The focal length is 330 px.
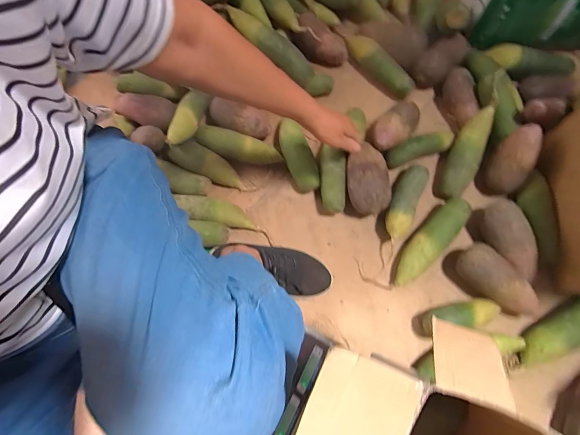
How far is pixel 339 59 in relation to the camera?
2.570 feet

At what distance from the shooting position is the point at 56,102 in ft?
0.76

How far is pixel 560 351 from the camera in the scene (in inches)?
22.18

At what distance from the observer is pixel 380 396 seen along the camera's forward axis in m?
0.26

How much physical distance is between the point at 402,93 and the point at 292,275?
47.8 cm

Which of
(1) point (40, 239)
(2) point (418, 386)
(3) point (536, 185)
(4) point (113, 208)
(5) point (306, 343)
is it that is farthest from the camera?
(3) point (536, 185)

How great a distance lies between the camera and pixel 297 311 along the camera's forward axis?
463 millimetres

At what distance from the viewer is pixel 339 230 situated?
69.8 cm

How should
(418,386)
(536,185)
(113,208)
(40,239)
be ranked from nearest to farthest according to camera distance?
(40,239), (418,386), (113,208), (536,185)

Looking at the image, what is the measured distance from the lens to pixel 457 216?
640 millimetres

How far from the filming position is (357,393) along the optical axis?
260mm

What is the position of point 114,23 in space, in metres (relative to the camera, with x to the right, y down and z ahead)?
(-0.131, -0.145, 0.246)

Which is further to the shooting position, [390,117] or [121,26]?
[390,117]

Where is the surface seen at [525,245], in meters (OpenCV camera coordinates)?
(0.424, 0.050, 0.596)

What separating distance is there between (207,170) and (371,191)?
341 mm

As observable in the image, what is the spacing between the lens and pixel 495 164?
67.7 cm

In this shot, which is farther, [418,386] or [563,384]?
[563,384]

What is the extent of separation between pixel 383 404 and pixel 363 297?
39.7 centimetres

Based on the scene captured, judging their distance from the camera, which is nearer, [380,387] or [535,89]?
[380,387]

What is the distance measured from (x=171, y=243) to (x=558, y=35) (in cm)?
96.2

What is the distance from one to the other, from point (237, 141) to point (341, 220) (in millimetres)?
276

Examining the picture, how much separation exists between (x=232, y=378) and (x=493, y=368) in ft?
0.78

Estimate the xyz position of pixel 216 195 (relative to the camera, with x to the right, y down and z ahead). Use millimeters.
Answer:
(-164, -48, 728)
